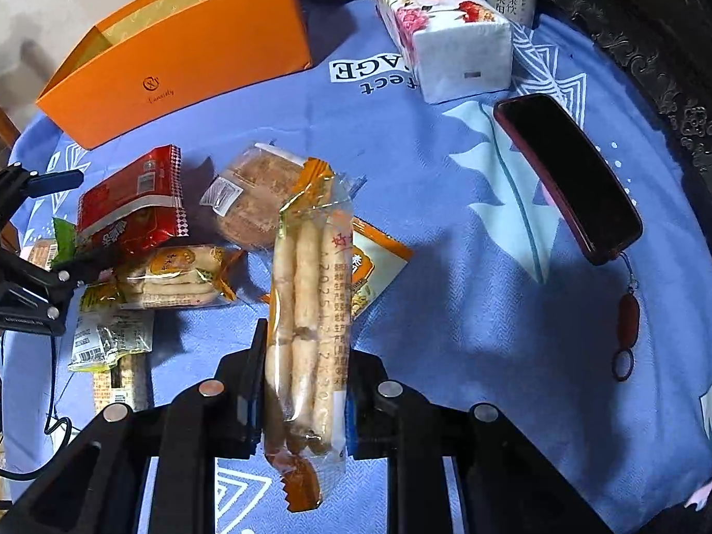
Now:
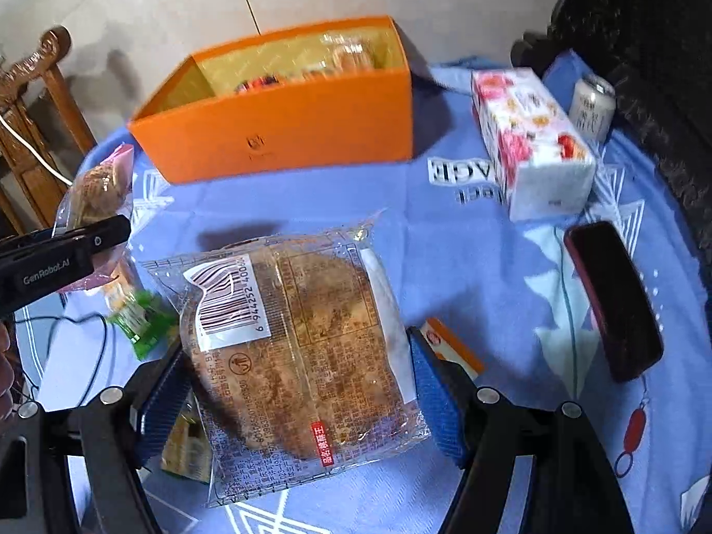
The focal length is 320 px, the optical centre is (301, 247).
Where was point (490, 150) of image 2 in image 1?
[395, 40]
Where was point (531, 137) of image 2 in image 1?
[426, 9]
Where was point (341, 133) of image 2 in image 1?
[231, 54]
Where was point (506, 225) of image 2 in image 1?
[421, 107]
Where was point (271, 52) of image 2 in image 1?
[170, 4]
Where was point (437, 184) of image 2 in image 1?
[339, 82]
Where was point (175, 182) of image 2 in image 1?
[90, 147]
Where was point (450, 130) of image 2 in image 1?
[353, 34]
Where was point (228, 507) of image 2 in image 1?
hidden
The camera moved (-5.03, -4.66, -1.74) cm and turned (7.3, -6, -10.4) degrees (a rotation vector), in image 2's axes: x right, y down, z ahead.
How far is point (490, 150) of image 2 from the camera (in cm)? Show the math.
In image 1: (395, 40)
Lens distortion: too large to triangulate
Depth by eye ≈ 29.8 cm
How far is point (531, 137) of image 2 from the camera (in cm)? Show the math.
In image 1: (426, 9)
Lens distortion: too large to triangulate
Depth by eye ≈ 21.4 cm
